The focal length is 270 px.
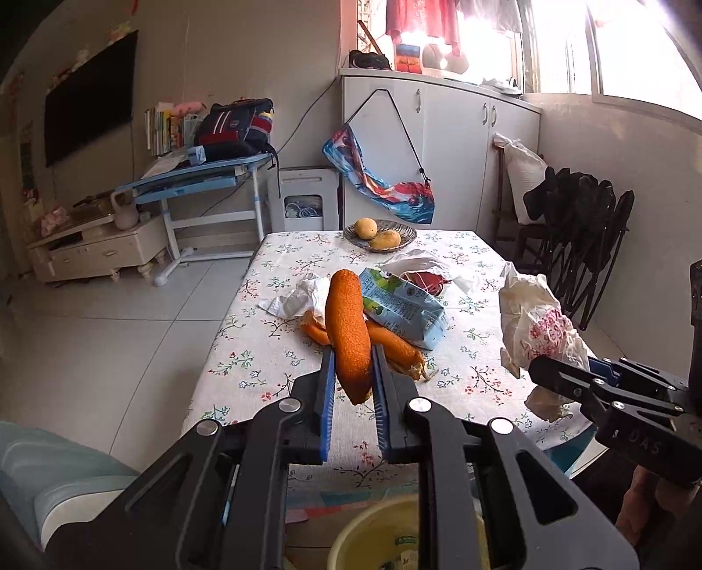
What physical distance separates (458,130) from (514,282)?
4.527ft

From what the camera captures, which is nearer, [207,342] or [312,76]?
[207,342]

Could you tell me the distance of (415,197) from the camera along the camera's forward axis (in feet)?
4.207

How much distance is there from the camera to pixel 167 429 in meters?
0.560

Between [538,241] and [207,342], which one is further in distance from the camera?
[538,241]

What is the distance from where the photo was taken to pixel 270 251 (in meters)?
0.507

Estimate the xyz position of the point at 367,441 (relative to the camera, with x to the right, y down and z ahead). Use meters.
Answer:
(0.014, 0.129, 0.195)

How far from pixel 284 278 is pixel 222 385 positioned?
0.219 m

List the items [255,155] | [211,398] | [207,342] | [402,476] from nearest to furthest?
[402,476], [211,398], [207,342], [255,155]

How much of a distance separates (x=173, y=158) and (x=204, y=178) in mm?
272

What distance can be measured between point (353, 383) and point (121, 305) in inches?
60.10

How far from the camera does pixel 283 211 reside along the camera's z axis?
1.323 metres

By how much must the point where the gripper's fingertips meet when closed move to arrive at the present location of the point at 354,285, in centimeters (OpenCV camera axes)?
(0.3, -3.4, 0.8)

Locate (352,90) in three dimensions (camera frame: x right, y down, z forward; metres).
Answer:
(0.012, -0.918, 1.039)

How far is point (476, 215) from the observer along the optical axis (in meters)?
1.421

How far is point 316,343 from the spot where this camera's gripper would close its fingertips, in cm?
17.8

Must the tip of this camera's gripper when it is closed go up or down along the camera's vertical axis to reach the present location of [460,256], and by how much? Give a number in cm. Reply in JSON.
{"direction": "up", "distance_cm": 9.0}

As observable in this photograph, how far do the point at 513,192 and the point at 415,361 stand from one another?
4.587 ft

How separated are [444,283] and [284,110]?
1.392 meters

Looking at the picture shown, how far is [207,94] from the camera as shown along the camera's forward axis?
1.112 meters

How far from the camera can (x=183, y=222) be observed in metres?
1.324

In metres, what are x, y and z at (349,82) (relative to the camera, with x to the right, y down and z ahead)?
(-0.002, -0.955, 1.017)

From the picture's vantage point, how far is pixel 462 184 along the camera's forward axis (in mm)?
1322

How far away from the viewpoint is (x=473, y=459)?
6.2 cm

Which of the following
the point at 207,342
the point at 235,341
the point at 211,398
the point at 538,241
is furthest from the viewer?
the point at 538,241

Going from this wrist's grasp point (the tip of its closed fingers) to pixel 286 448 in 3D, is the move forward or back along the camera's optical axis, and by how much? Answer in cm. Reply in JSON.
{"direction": "back", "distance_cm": 6.7}

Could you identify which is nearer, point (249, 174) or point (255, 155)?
point (255, 155)
